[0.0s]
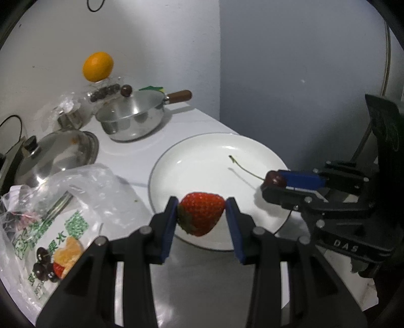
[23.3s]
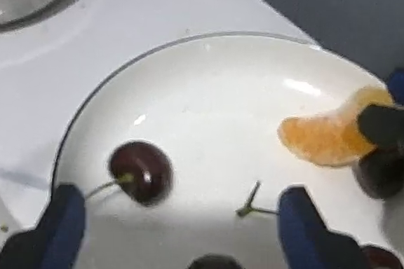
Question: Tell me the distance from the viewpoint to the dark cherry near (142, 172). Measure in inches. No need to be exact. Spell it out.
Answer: Seven inches.

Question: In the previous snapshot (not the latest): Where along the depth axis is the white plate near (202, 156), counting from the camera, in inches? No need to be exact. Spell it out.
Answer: Ten inches.

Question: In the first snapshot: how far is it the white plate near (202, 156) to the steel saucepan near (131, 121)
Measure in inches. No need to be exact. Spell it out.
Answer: Six inches.

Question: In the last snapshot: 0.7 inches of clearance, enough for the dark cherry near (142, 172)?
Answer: No.

